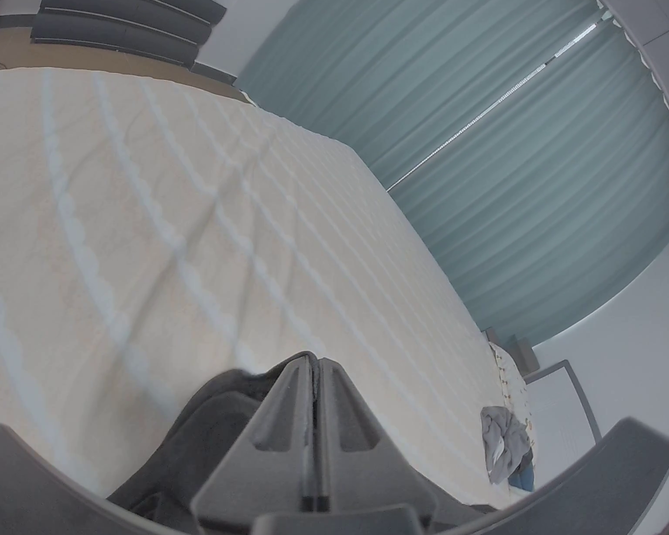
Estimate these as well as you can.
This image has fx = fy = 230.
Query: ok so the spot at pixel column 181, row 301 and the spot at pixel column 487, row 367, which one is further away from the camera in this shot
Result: The spot at pixel column 487, row 367
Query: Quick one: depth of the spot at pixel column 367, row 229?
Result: ~58.5 centimeters
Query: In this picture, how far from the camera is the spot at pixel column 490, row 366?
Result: ~101.7 centimeters
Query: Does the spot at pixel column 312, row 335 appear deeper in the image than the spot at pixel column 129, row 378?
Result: Yes
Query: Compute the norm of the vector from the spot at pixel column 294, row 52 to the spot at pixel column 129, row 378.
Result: ~209.5 centimeters
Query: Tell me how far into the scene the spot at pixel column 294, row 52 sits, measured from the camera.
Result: ~127.6 centimeters
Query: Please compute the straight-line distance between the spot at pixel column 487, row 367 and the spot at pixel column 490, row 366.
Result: ~13.0 centimeters
